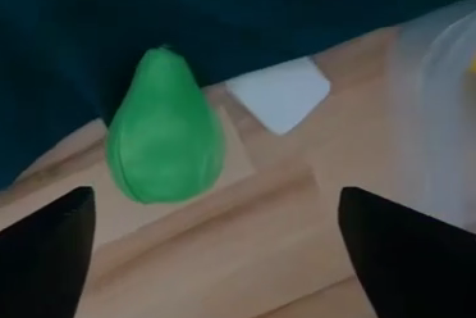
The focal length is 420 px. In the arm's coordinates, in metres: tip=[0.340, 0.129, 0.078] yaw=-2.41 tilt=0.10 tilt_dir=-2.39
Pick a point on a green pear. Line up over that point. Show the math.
Green pear: at (161, 128)
Where the gripper would land: (195, 143)
Offset right in the picture ≈ -0.012 m
Offset up in the picture ≈ 0.006 m
Picture right, in the arm's axes = (cos(yaw), sin(yaw)) = (cos(-2.41), sin(-2.41)) = (-0.744, -0.668)
Picture up, in the arm's axes = (-sin(yaw), cos(yaw)) = (0.668, -0.744)
Move = offset right × picture right + offset up × picture up = -0.012 × (-0.744, -0.668) + 0.006 × (0.668, -0.744) = (0.013, 0.004) m
New position = tip + move = (0.340, 0.129) + (0.013, 0.004) = (0.353, 0.133) m
Length of the move = √(0.013² + 0.004²) = 0.014 m
Already lined up (within 0.02 m)? 0.014 < 0.02, so yes
